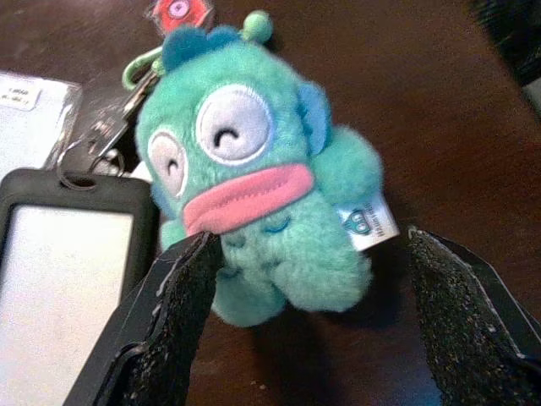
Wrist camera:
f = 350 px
How far is the surface at (325, 247) from me, looking through this camera in inches? Round it.
4 inches
what's the real distance the surface at (270, 69) to the surface at (347, 34)
Use inches. Round it.
3 inches
Is the separation between the surface at (199, 106) and the camera under 7 inches?
(A) No
(B) Yes
B
Please tell me the depth of the surface at (489, 320) as seen from the camera.
(A) 8 inches
(B) 3 inches
(C) 5 inches
B
Does the surface at (527, 172) sit beyond the 2 inches mark from the camera?
(A) No
(B) Yes
B
Tell me if the surface at (347, 34) is farther away than the surface at (270, 69).
(A) Yes
(B) No
A
how far away is the surface at (79, 85) from the camera in this shot
(A) 4 inches
(B) 6 inches
B
